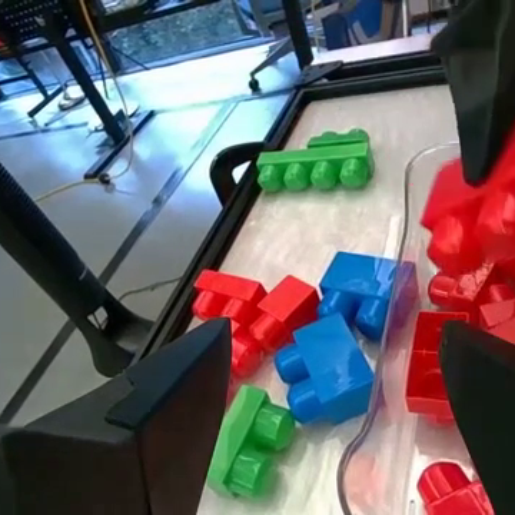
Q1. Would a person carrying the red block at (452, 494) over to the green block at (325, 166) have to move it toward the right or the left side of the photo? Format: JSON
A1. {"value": "left"}

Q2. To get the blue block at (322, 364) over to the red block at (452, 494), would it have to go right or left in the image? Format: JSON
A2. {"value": "right"}

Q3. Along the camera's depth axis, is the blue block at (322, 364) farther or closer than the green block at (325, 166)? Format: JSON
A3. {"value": "closer"}

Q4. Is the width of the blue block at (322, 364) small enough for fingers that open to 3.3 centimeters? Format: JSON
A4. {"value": false}

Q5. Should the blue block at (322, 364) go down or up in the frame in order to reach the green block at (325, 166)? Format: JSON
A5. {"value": "up"}

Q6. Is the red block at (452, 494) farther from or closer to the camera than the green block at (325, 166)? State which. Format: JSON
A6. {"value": "closer"}

